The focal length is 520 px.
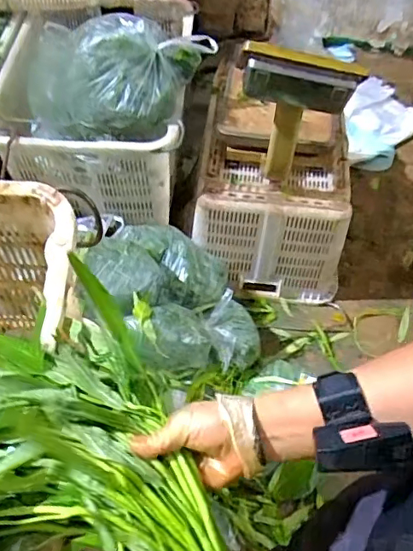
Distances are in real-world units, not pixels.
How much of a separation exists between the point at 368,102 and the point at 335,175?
0.954 meters

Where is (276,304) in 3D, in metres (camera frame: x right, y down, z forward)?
(0.211, 0.091, 1.554)

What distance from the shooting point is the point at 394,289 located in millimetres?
1660

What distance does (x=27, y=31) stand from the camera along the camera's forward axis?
146.8 cm

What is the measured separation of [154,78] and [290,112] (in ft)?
1.057

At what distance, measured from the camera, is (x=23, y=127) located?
1308 mm

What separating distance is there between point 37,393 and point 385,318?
1.303 metres

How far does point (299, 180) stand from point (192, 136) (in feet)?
2.230

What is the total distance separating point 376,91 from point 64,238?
198.7 centimetres

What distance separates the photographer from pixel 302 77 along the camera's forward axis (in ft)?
3.390

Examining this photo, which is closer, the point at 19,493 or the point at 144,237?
the point at 19,493

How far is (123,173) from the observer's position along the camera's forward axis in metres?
1.290

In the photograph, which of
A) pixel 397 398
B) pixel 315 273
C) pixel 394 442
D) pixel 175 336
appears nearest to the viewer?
pixel 394 442

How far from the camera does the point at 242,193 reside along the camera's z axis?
1345mm

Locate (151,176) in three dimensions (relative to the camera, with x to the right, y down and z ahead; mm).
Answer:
(-136, -242, 1301)

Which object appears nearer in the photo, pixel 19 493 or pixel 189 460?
pixel 19 493

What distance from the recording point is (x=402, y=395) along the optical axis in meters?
0.404

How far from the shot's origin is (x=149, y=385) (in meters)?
0.470

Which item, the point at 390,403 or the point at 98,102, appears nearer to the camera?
the point at 390,403

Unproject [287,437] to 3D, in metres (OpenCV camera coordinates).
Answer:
(0.066, 0.131, 0.413)

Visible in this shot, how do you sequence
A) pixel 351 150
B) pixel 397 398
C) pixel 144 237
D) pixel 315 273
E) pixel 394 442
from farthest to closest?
pixel 351 150, pixel 315 273, pixel 144 237, pixel 397 398, pixel 394 442

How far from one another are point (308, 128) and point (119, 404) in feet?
3.409

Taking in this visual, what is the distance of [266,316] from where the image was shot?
5.004ft
